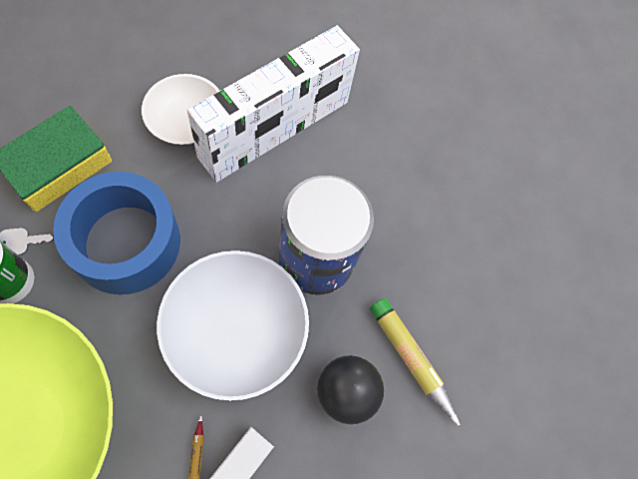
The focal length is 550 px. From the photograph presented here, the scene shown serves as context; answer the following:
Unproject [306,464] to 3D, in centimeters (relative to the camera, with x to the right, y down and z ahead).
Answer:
(-1.1, 19.3, 47.3)

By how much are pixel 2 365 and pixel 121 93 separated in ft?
0.988

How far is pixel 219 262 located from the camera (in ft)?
1.629

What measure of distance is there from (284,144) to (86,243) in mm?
225

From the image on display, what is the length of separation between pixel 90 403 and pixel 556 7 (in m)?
0.685

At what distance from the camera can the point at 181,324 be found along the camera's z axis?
490 millimetres

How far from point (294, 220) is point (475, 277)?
0.704ft

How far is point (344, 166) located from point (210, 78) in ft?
0.592

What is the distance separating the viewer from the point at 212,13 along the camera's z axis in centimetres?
64.0

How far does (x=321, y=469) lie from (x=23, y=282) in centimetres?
31.3

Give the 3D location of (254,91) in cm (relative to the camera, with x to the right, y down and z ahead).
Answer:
(-5.9, -13.6, 50.2)

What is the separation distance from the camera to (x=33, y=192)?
0.504 metres

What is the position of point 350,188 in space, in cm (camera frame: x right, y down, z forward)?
(2.5, -4.2, 45.0)

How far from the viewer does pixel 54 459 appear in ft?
1.478

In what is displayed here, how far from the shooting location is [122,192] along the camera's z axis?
20.13 inches

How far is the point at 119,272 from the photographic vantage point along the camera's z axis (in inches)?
18.47

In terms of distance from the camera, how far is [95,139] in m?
0.528

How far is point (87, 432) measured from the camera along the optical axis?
450mm
